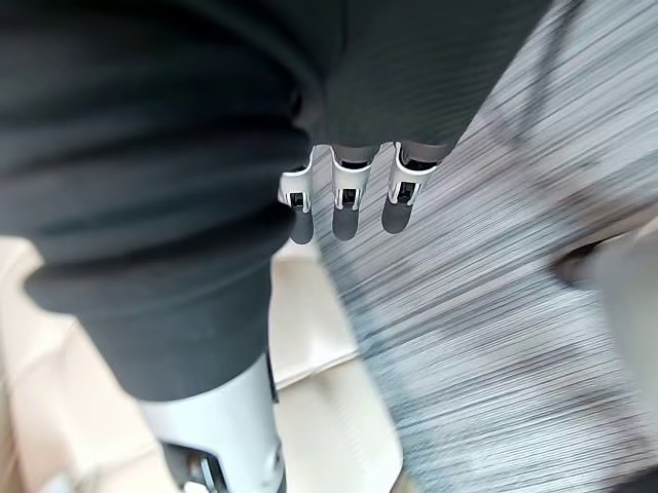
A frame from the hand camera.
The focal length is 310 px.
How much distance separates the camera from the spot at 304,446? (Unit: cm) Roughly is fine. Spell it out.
thirty-eight centimetres
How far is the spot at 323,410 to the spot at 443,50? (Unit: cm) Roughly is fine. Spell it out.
forty-five centimetres
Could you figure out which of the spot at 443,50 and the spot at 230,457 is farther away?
the spot at 230,457
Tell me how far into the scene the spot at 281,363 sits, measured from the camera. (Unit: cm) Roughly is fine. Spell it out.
forty-two centimetres
